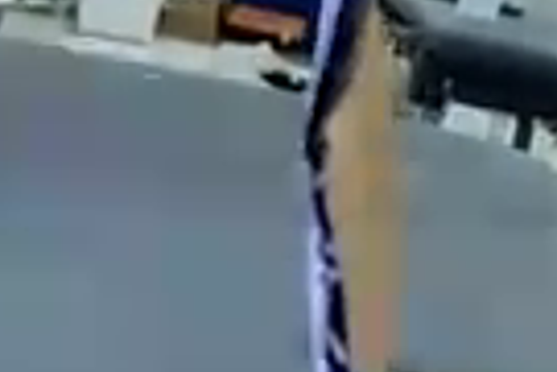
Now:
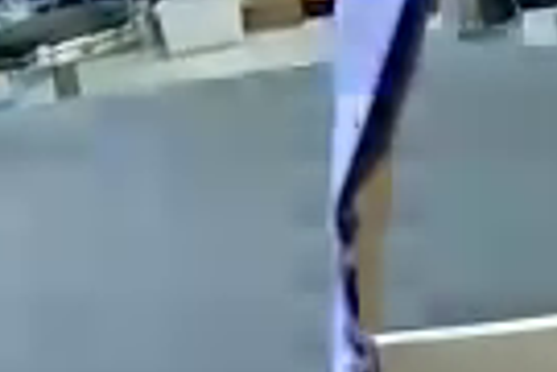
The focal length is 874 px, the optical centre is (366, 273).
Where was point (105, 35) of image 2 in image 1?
out of view
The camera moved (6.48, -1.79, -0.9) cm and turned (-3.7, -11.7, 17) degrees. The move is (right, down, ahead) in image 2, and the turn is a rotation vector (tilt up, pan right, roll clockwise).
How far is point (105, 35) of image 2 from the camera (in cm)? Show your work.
Same point in image 1: out of view, so can't triangulate
Depth by eye ≈ 159.3 cm
